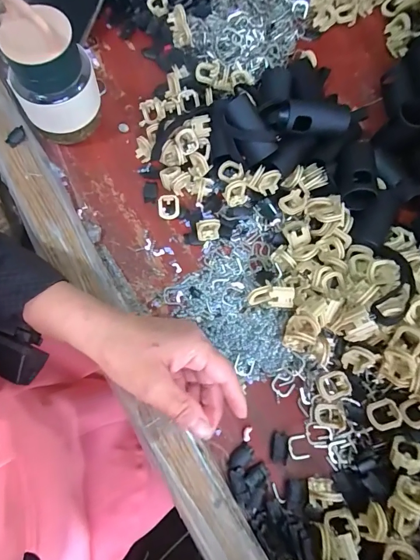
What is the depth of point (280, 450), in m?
0.302
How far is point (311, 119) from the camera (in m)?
0.329
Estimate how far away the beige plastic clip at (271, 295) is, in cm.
31.8
